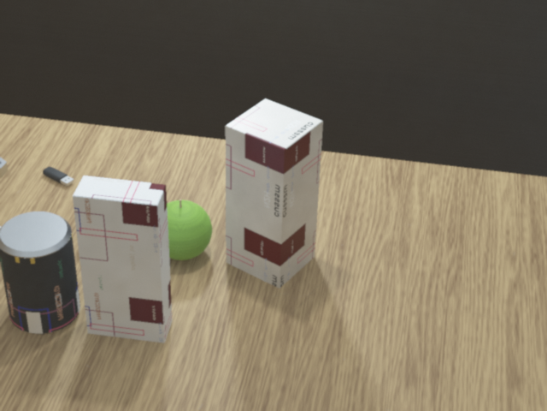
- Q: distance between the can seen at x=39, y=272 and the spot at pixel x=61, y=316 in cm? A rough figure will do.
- approx. 7 cm
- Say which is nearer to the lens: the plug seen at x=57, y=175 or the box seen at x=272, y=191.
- the box
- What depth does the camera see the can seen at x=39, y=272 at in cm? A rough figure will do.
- approx. 102 cm
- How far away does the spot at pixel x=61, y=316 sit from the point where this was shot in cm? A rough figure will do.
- approx. 106 cm
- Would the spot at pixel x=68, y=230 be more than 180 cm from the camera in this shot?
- no
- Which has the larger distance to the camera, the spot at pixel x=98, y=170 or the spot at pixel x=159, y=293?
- the spot at pixel x=98, y=170
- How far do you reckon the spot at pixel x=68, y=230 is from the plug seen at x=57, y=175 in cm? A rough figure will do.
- approx. 27 cm
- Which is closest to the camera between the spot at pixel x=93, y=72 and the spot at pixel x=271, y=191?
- the spot at pixel x=271, y=191
